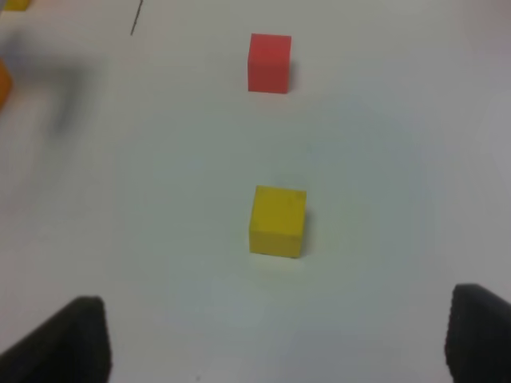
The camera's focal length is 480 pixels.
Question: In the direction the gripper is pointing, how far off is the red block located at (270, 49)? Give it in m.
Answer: about 0.393 meters

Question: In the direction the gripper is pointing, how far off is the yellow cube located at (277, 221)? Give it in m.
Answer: about 0.227 meters

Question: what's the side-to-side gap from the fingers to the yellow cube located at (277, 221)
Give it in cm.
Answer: 1.4 centimeters to the right

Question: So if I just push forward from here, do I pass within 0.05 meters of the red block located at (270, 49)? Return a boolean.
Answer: true

